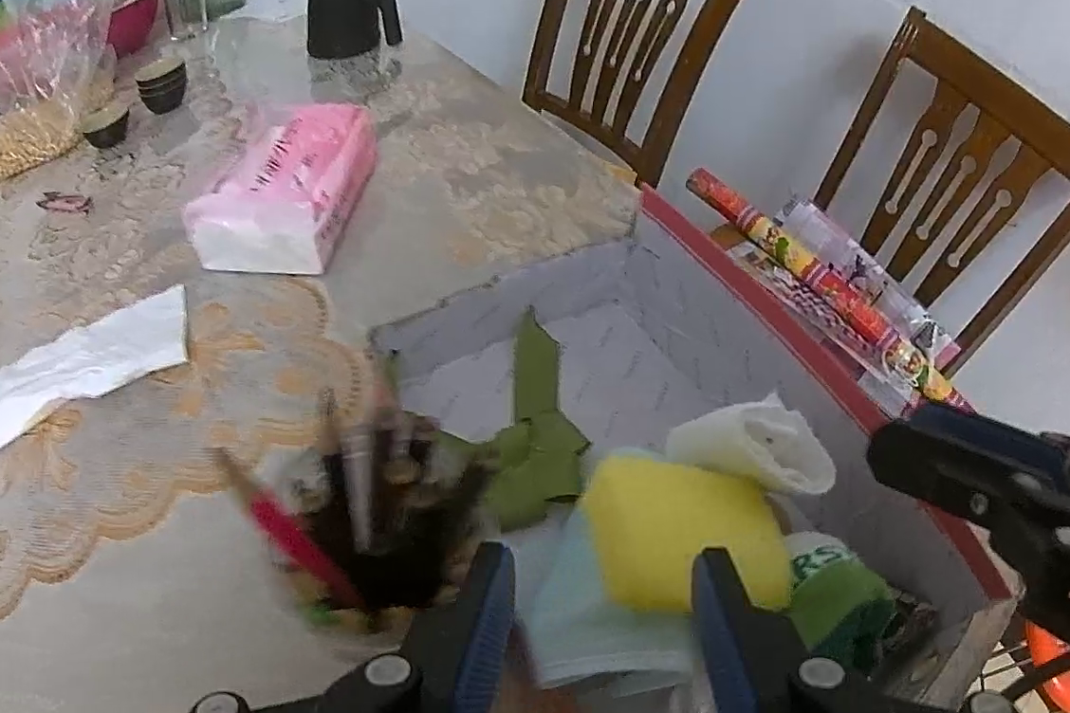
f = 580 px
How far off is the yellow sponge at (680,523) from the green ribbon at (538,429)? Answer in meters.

Best guess: 0.11 meters.

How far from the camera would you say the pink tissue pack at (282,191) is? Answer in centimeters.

I'd say 30 centimeters.

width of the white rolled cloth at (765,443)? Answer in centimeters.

Something like 3 centimeters.

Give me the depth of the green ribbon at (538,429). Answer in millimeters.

It's roughly 285 millimeters from the lens.

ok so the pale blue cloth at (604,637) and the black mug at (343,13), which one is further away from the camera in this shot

The black mug is the more distant one.

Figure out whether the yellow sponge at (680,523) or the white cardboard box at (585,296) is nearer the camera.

The closer one is the yellow sponge.

